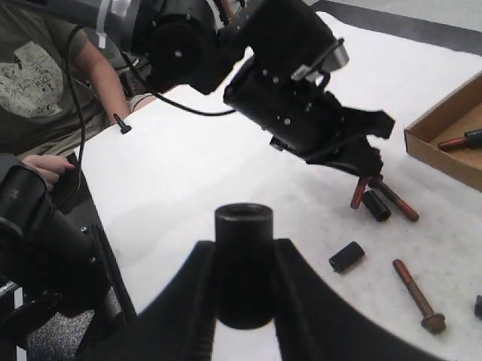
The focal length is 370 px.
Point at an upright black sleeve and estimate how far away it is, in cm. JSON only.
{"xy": [242, 226], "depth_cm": 10.8}
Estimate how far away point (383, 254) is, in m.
0.384
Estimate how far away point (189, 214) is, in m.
0.528
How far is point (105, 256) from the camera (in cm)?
51.6
